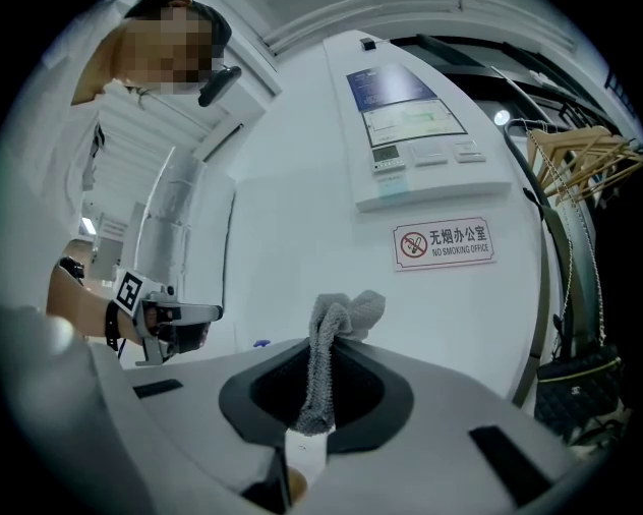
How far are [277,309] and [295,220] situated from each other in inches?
12.07

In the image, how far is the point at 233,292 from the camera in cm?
58.2

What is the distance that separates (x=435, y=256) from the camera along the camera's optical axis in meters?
0.319

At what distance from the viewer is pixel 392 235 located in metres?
0.375

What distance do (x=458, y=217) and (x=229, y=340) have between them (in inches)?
34.90

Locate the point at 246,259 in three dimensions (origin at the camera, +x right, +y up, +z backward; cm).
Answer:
(-30.2, -0.6, -58.4)

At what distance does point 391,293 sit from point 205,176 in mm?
883

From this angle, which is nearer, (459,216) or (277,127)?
(459,216)

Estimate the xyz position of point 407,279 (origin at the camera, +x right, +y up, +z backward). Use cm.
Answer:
(20.7, -5.3, -34.0)

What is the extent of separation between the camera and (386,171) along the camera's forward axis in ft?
1.182

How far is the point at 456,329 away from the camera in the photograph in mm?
265

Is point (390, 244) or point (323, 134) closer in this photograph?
point (390, 244)

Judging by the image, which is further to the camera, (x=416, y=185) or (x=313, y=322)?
(x=416, y=185)

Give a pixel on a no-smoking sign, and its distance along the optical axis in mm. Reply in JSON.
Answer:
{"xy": [444, 242], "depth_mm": 315}

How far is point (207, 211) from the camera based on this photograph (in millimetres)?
581

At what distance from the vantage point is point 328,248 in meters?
0.445

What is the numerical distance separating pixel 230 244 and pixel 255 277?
24.8 centimetres

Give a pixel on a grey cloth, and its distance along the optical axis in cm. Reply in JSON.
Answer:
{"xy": [319, 375], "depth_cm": 8.7}

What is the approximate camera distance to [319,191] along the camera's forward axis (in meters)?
0.497
